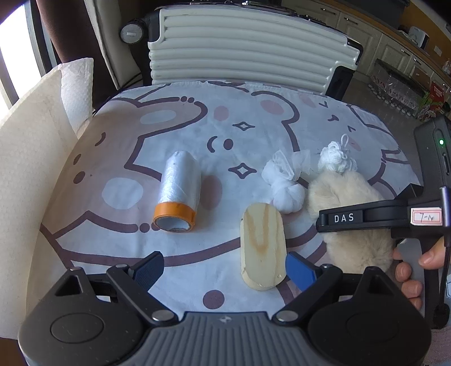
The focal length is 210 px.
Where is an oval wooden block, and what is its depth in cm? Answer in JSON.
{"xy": [263, 247], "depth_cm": 20.6}
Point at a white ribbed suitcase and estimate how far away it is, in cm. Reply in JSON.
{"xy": [196, 41], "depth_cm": 32.2}
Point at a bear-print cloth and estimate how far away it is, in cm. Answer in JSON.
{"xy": [96, 225], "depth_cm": 23.0}
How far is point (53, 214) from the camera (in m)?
0.24
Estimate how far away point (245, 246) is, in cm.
20.5
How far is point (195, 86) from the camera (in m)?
0.39
